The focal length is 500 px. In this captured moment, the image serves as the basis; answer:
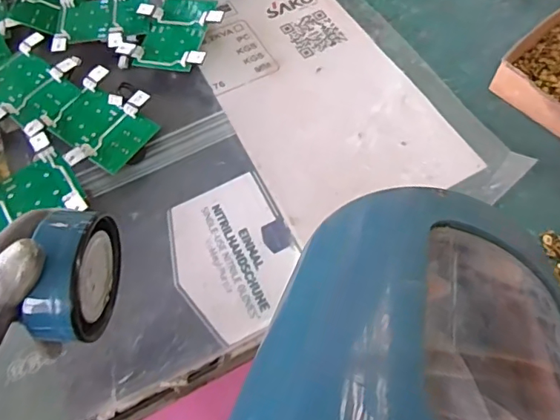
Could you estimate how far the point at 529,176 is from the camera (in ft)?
1.710

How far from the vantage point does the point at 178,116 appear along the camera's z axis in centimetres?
56.8

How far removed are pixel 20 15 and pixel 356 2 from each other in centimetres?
42.9

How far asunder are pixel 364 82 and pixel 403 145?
0.093 m

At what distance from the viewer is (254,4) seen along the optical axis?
2.121 feet

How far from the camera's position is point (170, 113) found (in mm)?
569

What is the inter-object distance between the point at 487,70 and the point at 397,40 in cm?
11.3

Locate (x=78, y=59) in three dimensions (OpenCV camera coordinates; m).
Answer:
(-0.241, -0.181, 0.584)

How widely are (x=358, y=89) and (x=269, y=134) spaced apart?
0.395 feet

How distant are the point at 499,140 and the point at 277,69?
0.264m

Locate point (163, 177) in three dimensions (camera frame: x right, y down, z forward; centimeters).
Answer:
(-12.5, -3.7, 53.7)

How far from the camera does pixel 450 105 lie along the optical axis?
565 mm

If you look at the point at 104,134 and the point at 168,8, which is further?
the point at 168,8

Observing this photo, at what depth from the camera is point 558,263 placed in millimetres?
478

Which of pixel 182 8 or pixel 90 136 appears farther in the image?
pixel 182 8

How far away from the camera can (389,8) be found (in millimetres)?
635

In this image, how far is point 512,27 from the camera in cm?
60.7

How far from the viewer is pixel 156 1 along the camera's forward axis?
2.113 ft

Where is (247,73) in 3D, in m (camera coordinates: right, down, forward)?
(-0.039, -0.165, 0.590)

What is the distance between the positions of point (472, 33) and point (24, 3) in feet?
1.851

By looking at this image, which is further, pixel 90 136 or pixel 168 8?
pixel 168 8
